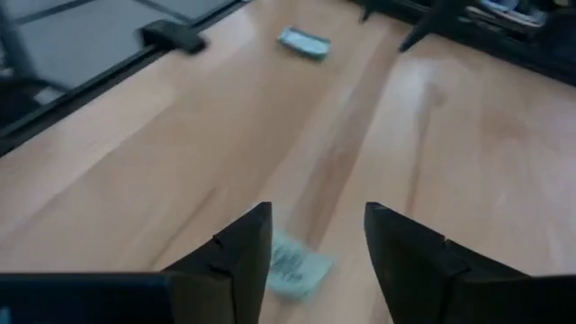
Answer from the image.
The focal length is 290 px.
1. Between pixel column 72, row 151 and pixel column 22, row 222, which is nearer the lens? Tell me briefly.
Pixel column 22, row 222 is the nearer one.
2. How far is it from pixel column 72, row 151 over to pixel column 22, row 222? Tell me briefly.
Approximately 4.7 cm.
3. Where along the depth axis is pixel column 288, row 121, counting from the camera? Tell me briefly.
The depth is 22.2 cm.
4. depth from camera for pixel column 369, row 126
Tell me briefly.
The depth is 23.6 cm.
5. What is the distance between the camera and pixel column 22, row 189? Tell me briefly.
About 15.3 cm from the camera.
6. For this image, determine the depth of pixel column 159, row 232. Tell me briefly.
About 15.2 cm from the camera.
